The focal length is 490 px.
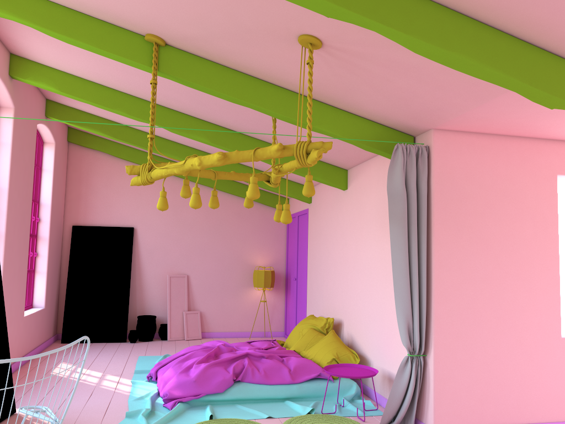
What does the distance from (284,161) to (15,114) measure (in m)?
3.61

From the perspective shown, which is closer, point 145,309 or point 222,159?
point 222,159

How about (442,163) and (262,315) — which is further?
(262,315)

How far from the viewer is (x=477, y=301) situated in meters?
4.71

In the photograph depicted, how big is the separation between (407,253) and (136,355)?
5.30 metres

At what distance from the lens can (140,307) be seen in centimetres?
975

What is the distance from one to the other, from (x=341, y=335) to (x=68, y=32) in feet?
16.6

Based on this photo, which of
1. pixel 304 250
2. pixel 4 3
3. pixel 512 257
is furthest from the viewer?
pixel 304 250

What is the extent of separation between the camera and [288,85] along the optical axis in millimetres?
4698

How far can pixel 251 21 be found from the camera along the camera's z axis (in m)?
3.73

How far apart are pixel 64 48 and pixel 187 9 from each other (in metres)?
2.32

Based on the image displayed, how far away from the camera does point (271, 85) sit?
15.6ft

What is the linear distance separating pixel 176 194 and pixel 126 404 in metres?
5.36

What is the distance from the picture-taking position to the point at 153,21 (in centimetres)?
418

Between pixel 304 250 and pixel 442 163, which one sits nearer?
pixel 442 163

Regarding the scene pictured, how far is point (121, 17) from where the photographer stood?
169 inches

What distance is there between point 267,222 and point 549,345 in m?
6.45

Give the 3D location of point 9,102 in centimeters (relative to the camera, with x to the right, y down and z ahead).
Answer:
(-353, -148, 631)

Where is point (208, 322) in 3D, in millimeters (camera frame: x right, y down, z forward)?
(-1520, 2139, 10021)

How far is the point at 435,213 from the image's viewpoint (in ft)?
15.4

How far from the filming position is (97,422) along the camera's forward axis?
4.81 m

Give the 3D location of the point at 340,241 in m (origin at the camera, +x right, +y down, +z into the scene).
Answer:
(0.85, 0.35, 7.17)

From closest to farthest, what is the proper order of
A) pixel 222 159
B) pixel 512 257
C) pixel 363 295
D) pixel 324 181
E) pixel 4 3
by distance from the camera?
pixel 222 159
pixel 4 3
pixel 512 257
pixel 363 295
pixel 324 181
